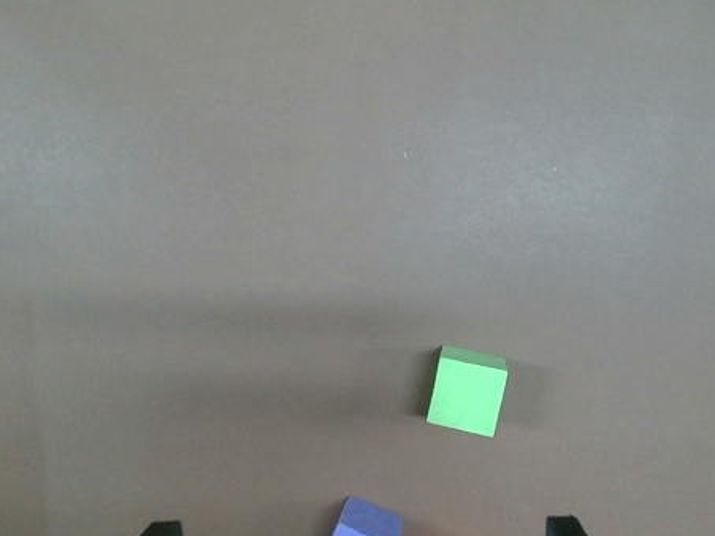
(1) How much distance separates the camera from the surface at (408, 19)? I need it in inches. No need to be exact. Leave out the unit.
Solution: 22
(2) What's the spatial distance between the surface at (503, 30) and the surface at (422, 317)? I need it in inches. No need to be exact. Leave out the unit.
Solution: 11
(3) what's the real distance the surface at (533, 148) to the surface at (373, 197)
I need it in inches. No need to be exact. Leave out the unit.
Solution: 6
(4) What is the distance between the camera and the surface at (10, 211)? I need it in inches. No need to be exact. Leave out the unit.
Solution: 24
